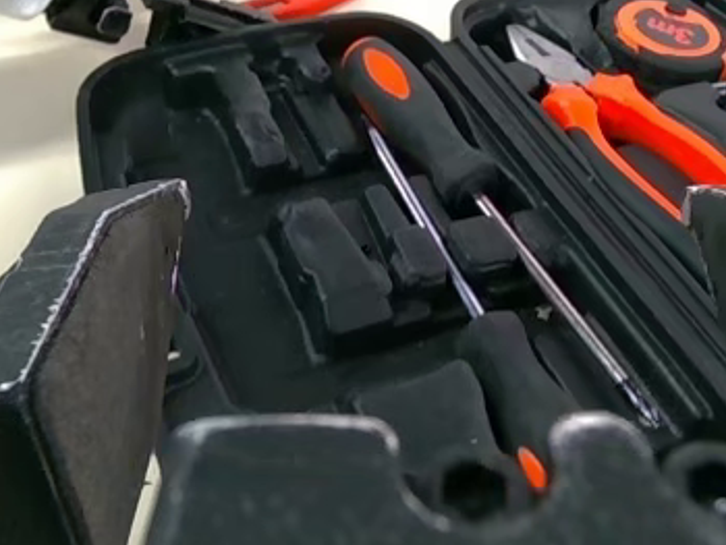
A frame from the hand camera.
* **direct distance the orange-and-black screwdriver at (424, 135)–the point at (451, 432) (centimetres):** 11.1
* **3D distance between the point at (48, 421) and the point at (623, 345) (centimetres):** 20.2
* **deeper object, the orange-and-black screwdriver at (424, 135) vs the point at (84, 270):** orange-and-black screwdriver at (424, 135)
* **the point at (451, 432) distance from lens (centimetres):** 21.0
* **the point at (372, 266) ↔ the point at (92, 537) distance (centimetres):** 17.9
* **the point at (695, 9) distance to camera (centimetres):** 35.1
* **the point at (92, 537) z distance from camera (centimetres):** 6.9
